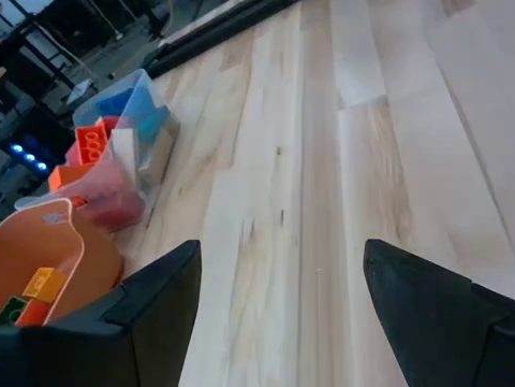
(1) Do I correct left or right to get aligned with the orange block near (33, 316)?
Solution: left
(2) Question for the scene: gripper goes 30 centimeters ahead in its facing direction — is the orange block near (33, 316) still beyond it? (Y/N)
Solution: N
